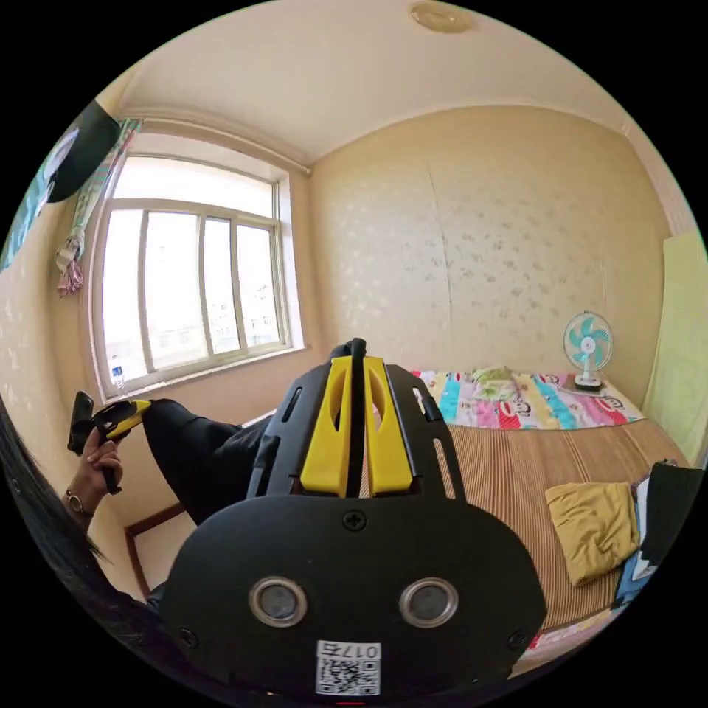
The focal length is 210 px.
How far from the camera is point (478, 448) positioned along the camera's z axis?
72.5 cm

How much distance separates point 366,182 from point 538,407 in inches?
94.21

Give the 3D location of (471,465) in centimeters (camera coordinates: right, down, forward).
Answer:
(43.5, 38.6, 64.3)

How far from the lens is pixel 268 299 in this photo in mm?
2027

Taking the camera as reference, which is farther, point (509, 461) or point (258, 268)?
point (258, 268)

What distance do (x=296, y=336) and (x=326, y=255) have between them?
95.3 cm

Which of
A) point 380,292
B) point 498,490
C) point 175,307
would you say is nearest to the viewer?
point 498,490

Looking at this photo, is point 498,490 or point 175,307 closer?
point 498,490

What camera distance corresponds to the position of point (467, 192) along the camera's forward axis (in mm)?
1206

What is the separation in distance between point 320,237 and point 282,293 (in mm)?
778

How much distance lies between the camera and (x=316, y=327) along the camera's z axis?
2264mm

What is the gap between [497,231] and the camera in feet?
3.913

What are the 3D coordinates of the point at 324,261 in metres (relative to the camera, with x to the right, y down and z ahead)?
(-0.337, -1.111, 2.110)

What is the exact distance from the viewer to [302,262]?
2067mm

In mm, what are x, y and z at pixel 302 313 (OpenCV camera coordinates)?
(-565, -510, 2102)

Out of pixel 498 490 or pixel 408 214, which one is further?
pixel 408 214

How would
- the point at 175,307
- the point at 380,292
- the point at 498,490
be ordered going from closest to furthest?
the point at 498,490
the point at 175,307
the point at 380,292

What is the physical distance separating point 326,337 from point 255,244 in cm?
130.9

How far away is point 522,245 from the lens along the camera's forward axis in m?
1.115

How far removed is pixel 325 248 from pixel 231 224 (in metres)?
1.041

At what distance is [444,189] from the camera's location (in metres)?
1.295

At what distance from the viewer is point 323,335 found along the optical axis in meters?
2.348

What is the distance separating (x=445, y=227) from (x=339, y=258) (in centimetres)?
109.7
